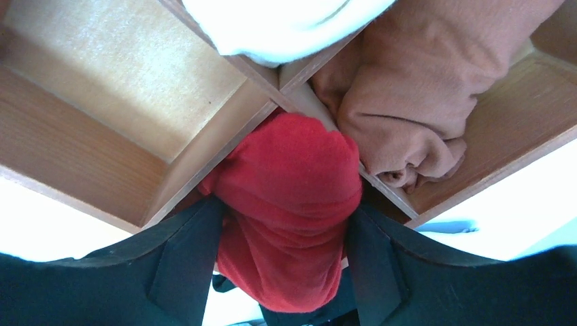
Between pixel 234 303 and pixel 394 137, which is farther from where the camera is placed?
pixel 234 303

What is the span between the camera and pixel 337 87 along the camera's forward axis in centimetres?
12.8

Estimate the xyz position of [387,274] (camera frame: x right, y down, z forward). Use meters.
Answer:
(0.028, 0.031, 0.081)

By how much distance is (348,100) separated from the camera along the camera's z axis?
0.11 metres

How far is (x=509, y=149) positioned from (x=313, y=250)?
0.09 metres

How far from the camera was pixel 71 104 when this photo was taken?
0.14 m

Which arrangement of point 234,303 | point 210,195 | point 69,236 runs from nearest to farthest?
point 210,195, point 69,236, point 234,303

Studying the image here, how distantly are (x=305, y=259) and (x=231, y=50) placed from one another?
0.08 meters

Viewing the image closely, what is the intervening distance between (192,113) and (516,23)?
0.13m

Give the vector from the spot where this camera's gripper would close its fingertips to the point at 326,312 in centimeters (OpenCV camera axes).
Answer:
(2.8, 7.6, 3.5)

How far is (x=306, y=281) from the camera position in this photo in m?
0.12

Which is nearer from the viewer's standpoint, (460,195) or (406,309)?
(406,309)

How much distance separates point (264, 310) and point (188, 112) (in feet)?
0.41

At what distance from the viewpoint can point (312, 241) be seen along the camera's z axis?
4.53 inches

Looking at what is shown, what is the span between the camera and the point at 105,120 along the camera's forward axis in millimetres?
144

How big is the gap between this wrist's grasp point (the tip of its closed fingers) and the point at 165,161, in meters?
0.07

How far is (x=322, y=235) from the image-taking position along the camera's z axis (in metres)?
0.12

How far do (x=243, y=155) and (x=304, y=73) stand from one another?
3.6cm

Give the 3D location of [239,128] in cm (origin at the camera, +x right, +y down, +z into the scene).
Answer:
(-1.6, -1.2, 10.3)

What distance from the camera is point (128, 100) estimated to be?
0.14 meters

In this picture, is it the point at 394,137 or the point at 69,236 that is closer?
the point at 394,137

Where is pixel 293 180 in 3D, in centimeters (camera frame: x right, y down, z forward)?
(0.3, 0.6, 10.0)

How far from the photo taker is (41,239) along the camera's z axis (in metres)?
0.19

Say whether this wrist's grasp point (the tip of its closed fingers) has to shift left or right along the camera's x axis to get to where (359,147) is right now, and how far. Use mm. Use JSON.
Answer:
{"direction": "right", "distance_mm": 31}

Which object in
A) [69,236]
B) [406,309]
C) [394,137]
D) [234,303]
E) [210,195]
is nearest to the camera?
[406,309]

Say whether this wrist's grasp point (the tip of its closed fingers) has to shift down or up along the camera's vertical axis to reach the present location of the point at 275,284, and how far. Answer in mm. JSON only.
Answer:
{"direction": "down", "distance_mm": 33}

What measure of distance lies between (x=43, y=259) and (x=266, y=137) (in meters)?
0.21
